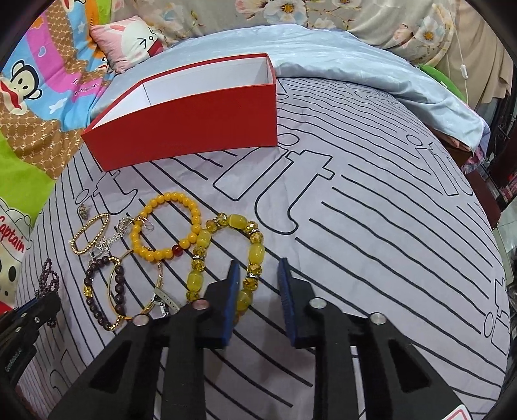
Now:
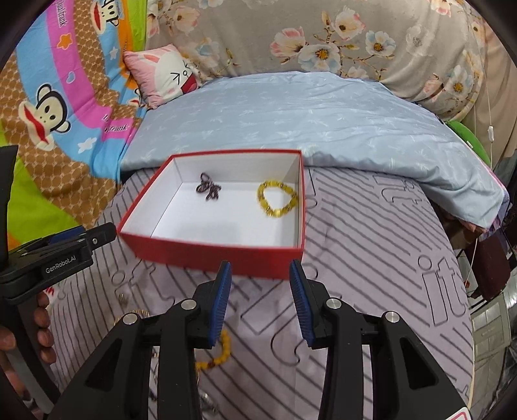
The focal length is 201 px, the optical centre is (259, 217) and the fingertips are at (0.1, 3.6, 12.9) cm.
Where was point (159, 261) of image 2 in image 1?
[125, 165]
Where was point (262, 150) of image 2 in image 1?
[229, 58]
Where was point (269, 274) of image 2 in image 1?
[244, 143]
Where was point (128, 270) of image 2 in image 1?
[93, 185]
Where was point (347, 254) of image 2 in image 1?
[327, 125]
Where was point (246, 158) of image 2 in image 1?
[213, 68]
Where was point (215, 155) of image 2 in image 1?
[182, 70]
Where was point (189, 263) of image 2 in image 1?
[156, 155]
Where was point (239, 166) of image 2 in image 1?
[207, 77]
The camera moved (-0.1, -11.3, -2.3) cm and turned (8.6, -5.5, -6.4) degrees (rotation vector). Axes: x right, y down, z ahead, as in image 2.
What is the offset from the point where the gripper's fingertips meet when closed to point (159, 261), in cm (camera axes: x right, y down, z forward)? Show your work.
Same point in image 1: (125, 165)
Lens distortion: too large to triangulate
Estimated depth ≈ 24.3 cm
Right of the camera ≈ -13.5 cm
Down from the camera ≈ 5.9 cm
Offset = (right, down, depth) - fingertips = (-13.5, 5.9, 24.3) - (0.1, 3.6, 12.9) = (-13.6, 2.3, 11.4) cm
Between the fingers? no
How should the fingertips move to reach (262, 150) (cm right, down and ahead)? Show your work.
Same point in image 1: (229, 58)
Lens distortion: too large to triangulate
Estimated depth ≈ 30.3 cm
Right of the camera ≈ 0.5 cm
Down from the camera ≈ -10.5 cm
Offset = (right, down, depth) - fingertips = (0.5, -10.5, 30.3) - (0.1, 3.6, 12.9) = (0.4, -14.1, 17.4) cm
Between the fingers? no
